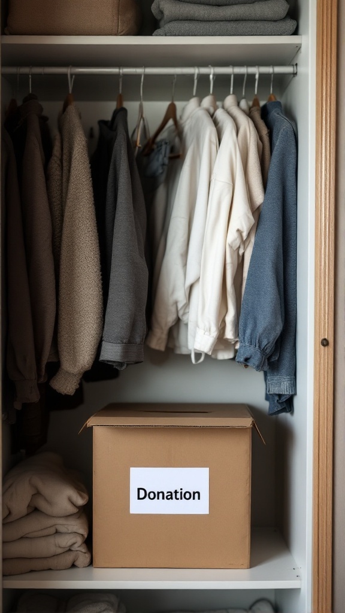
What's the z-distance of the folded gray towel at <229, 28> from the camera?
I'd estimate 1.76 m.
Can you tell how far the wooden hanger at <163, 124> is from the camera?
It's about 1.90 m away.
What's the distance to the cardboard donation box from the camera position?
About 1.73 m.
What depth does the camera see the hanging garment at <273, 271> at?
1.70 m, roughly.
